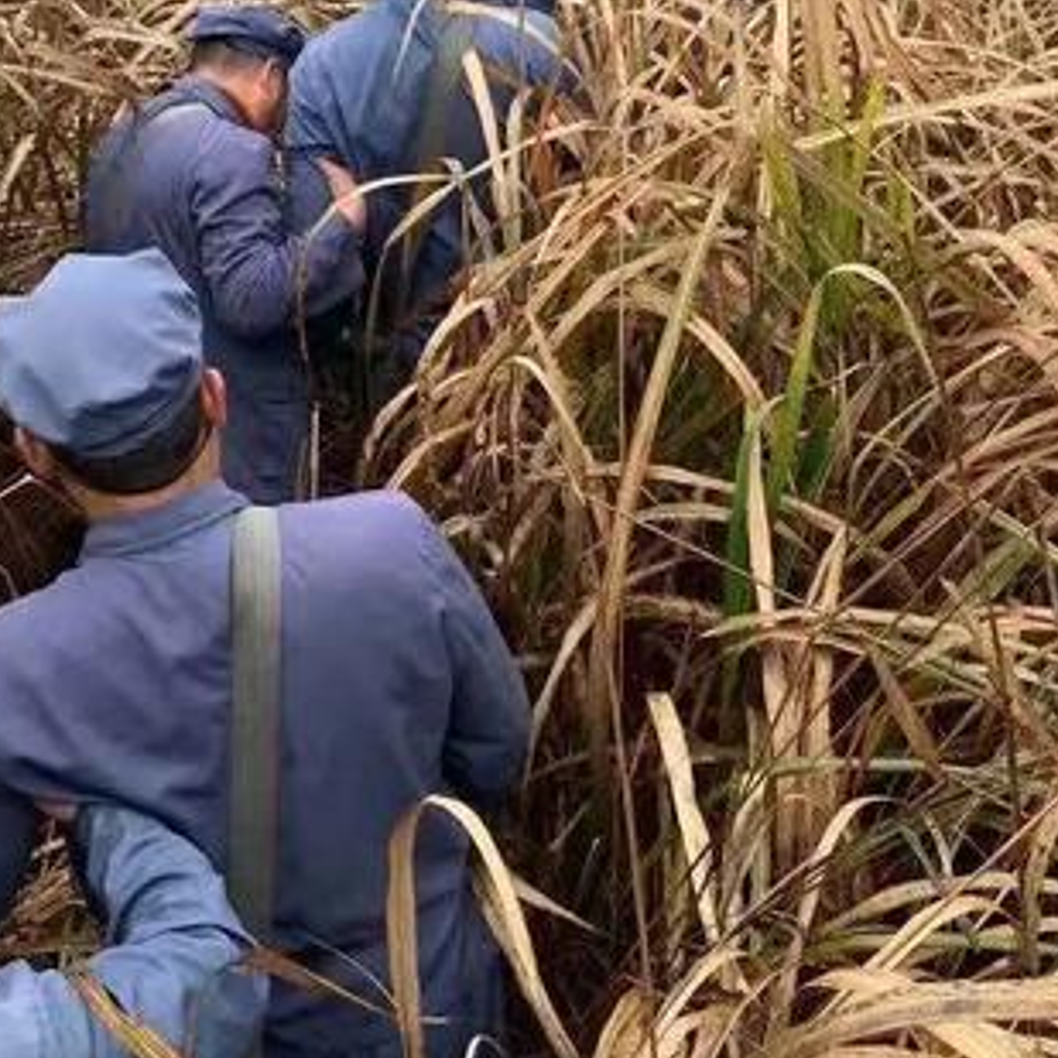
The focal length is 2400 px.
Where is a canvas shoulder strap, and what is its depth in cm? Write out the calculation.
Location: (255, 717)
Opposite edges: (255, 508), (261, 946)
Apparent span = sqrt((261 - 255)**2 + (946 - 508)**2) = 438 px
Real span ~ 34.6 cm
Distance from the camera = focal length * real span / apparent span = 2400 * 34.6 / 438 = 189.6 cm
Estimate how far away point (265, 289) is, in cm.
274.3
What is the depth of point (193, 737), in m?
1.899
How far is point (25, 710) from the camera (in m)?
1.896
